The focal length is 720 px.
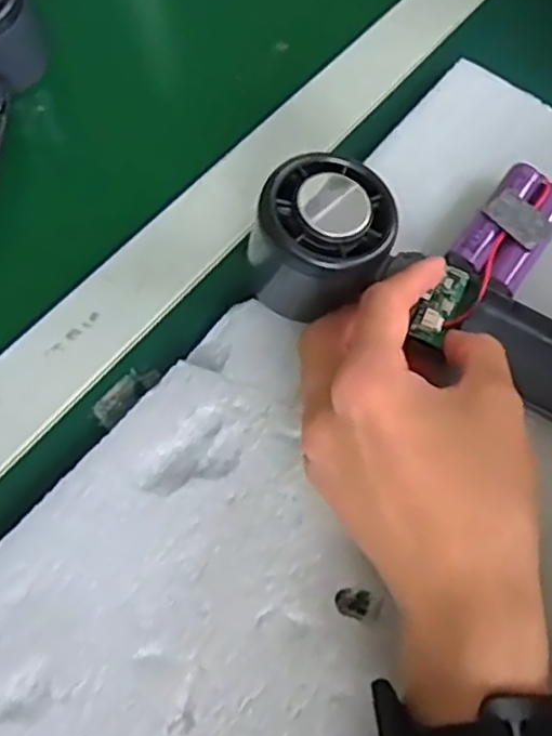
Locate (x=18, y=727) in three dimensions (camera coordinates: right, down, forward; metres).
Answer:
(-0.079, 0.111, 0.268)

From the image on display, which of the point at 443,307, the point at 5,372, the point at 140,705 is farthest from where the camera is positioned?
the point at 5,372

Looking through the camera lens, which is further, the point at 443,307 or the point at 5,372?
the point at 5,372

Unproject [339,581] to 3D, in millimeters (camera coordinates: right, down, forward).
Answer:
(25, 77, 284)

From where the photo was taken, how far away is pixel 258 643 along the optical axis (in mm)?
275

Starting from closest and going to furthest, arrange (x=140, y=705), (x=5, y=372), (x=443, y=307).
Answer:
(x=140, y=705), (x=443, y=307), (x=5, y=372)

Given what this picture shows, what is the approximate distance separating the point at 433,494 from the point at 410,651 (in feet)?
0.155

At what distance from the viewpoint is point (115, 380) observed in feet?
1.077

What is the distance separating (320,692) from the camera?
0.268m

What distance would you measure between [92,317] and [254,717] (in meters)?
0.174

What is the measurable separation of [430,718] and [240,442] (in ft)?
0.401

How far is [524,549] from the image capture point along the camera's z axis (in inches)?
8.80

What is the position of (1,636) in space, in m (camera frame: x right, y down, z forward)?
(-0.089, 0.087, 0.278)

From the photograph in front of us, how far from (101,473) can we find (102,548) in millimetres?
28

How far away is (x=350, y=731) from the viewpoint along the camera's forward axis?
26.2 cm

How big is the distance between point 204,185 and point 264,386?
12.0 centimetres

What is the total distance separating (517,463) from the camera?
0.232 m

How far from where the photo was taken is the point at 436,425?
9.24 inches

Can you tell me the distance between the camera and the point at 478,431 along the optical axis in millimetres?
236

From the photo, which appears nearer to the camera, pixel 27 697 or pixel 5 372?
pixel 27 697

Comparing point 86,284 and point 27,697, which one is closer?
point 27,697

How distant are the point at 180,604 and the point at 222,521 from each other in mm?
31

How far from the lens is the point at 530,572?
0.726 ft
